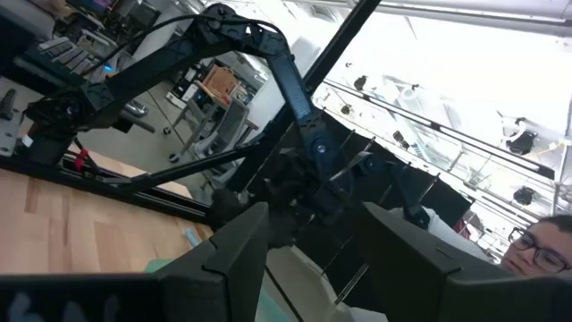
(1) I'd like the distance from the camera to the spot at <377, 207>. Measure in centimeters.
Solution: Roughly 9.9 centimeters.
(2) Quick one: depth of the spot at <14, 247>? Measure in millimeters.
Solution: 329 millimeters from the camera.
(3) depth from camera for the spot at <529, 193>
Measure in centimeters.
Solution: Depth: 362.6 centimeters.
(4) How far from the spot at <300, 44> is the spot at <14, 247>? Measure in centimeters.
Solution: About 458.8 centimeters apart.
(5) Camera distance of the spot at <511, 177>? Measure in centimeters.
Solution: Somewhere near 371.0 centimeters.
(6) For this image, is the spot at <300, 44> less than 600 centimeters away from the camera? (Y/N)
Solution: Y
